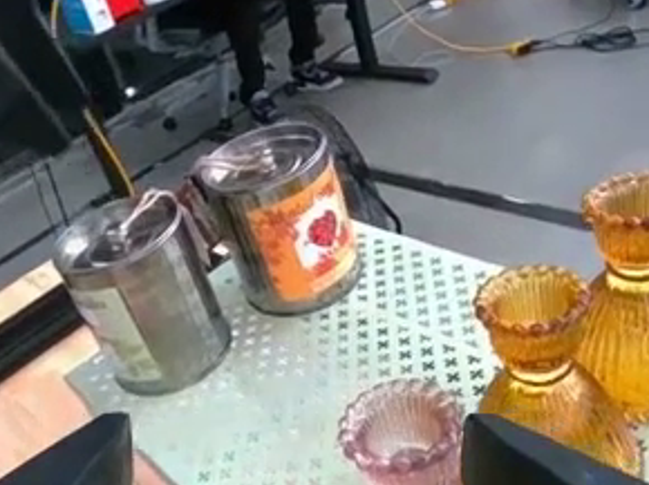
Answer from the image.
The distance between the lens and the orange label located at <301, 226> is 0.405 m.
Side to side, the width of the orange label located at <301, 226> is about 0.057 m.
